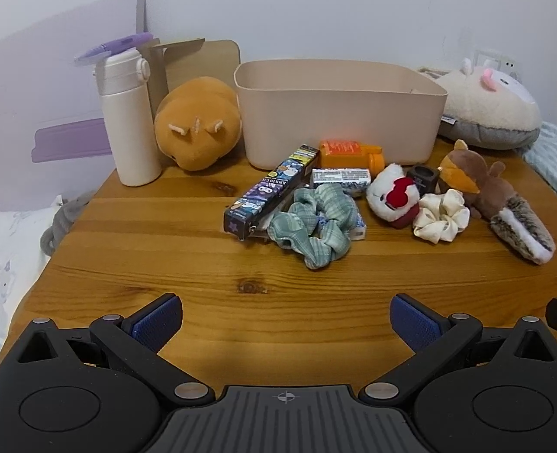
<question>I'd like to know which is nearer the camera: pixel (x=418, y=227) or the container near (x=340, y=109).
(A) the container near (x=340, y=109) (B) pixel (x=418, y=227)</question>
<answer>B</answer>
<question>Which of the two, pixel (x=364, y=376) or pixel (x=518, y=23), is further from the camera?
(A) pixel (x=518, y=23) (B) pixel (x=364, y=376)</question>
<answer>A</answer>
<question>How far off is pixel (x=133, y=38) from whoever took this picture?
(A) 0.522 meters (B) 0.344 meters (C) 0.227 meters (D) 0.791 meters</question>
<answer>B</answer>
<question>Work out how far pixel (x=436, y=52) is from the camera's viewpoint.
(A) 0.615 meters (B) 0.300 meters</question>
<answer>A</answer>
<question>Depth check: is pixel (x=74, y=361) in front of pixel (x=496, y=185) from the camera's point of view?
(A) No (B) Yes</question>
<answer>B</answer>
